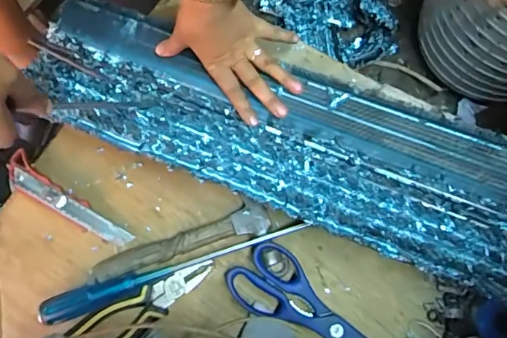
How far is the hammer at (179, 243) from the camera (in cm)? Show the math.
Edge pixels: (89, 271), (266, 211)
Actual span across the view ≈ 20.2 cm
Apparent span = √((266 − 89)² + (271 − 211)²) = 187 px
Focal length ≈ 460 px
Depth = focal length × actual span ÷ apparent span = 460 × 20.2 ÷ 187 = 49.7 cm
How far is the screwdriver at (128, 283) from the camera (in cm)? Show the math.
Edge pixels: (41, 321), (299, 221)
Actual span across the view ≈ 29.1 cm
Apparent span = √((299 − 41)² + (321 − 221)²) = 277 px
Depth = focal length × actual span ÷ apparent span = 460 × 29.1 ÷ 277 = 48.3 cm
